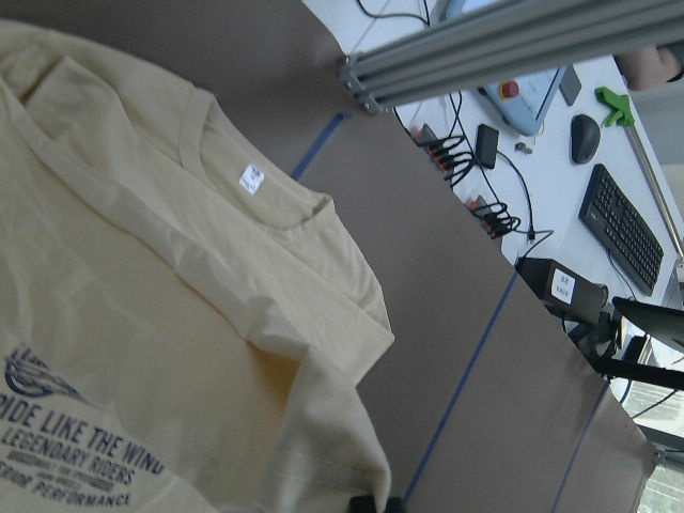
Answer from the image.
What is the distance between the camera and the spot at pixel (588, 187)? [centimeters]
=> approx. 106.3 cm
What is the distance between the camera and the spot at pixel (414, 419)? [centimeters]
=> approx. 65.8 cm
What is the distance between the camera and the spot at pixel (356, 92)? [centimeters]
=> approx. 54.3 cm
What is the distance between the camera and the spot at pixel (338, 161)? [centimeters]
=> approx. 55.4 cm
What is the distance between the camera and the spot at pixel (502, 337)? [centimeters]
=> approx. 77.2 cm
